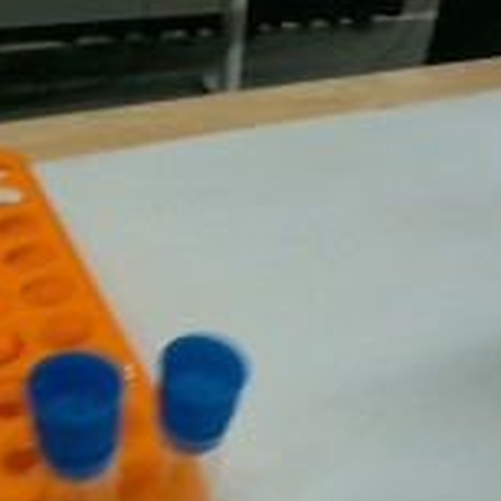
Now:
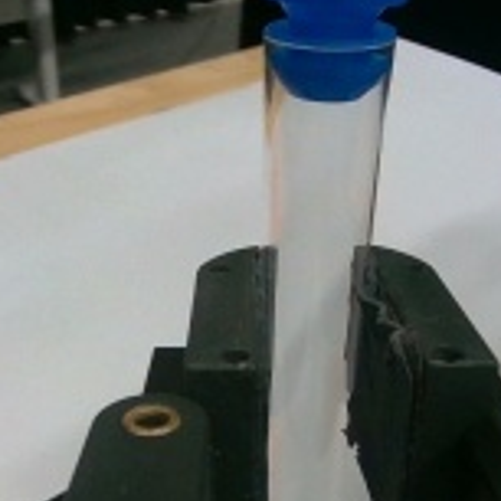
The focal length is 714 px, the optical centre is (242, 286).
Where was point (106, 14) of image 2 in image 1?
[292, 17]
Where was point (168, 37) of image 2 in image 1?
[348, 46]
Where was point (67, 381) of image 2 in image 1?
[313, 330]
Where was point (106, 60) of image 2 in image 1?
[286, 61]
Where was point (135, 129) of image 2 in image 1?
[367, 119]
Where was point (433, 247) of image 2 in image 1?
out of view
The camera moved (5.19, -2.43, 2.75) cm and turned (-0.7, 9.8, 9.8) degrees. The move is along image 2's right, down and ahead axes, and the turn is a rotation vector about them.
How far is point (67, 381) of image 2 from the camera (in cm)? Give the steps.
In image 1: (313, 330)
Lens distortion: small
With the camera's turn undone = (313, 330) rotated by (0.7, -9.8, -9.8) degrees = (197, 319)
Parallax in x = 197 - 67 = 130 px
Pixels from centre = 197 - 242 = -45 px
Depth = (focal length * move right - pixels from centre * move ahead) / parallax = (714 * 5.19 - (-45) * 2.75) / 130 = (3705.66 - (-123.75)) / 130 = 3829.41 / 130 = 29.5 cm
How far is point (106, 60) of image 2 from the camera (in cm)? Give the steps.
In image 1: (286, 61)
Lens distortion: small
With the camera's turn undone = (286, 61) rotated by (0.7, -9.8, -9.8) degrees = (124, 56)
Parallax in x = 124 - 106 = 18 px
Pixels from centre = 124 - 242 = -118 px
Depth = (focal length * move right - pixels from centre * move ahead) / parallax = (714 * 5.19 - (-118) * 2.75) / 18 = (3705.66 - (-324.5)) / 18 = 4030.16 / 18 = 223.9 cm
